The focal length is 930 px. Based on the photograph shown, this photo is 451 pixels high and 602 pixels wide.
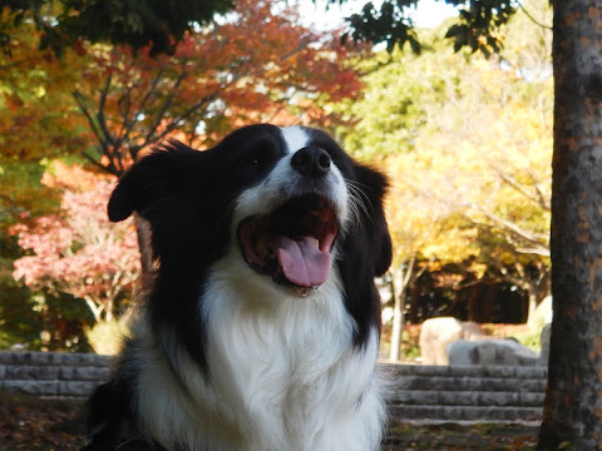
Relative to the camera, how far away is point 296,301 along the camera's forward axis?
247 centimetres

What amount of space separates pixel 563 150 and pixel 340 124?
8594 mm

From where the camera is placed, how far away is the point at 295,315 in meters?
2.49

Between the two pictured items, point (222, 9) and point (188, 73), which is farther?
point (188, 73)

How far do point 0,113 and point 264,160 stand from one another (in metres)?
8.53

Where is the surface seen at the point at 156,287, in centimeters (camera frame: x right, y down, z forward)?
(-39, 17, 255)

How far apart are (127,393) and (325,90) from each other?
1051cm

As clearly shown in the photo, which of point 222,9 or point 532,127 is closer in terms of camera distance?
point 222,9

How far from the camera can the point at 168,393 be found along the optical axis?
245 centimetres

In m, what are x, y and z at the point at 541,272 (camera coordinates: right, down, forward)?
(6.57, 1.29, 25.20)

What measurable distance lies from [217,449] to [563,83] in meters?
4.16

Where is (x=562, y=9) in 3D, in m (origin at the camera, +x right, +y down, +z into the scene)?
(1.66, -1.38, 5.85)

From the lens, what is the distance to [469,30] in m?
8.27

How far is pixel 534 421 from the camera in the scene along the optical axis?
9.86 m

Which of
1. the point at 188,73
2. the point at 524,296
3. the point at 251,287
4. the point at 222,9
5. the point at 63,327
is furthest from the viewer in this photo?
the point at 524,296

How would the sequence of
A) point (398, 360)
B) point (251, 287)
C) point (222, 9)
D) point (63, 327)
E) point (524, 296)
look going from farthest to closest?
point (524, 296) → point (398, 360) → point (63, 327) → point (222, 9) → point (251, 287)

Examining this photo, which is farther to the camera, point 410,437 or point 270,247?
point 410,437

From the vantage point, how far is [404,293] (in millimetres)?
25123

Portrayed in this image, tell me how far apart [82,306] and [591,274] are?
13329mm

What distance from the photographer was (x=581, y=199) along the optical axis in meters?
5.80

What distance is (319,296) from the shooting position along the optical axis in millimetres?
2492

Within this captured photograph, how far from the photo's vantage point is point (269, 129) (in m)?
2.58

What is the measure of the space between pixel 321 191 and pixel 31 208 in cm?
1002
